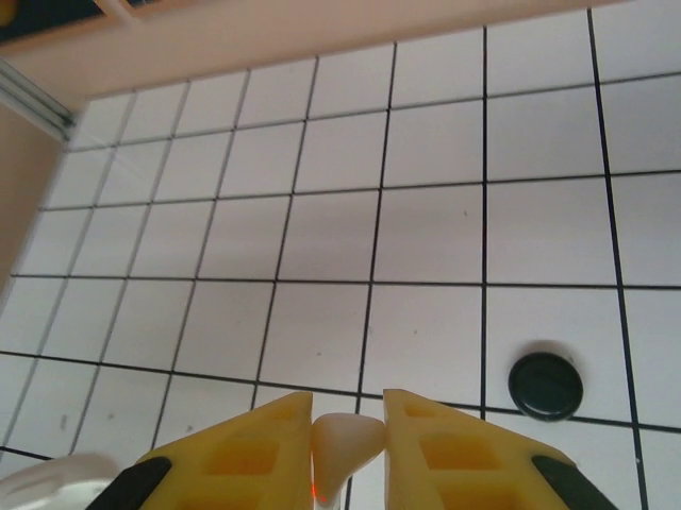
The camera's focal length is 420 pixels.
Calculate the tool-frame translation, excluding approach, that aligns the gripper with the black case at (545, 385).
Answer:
Right: 14.4 cm, down: 14.1 cm
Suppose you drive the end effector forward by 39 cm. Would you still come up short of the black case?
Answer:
Nope
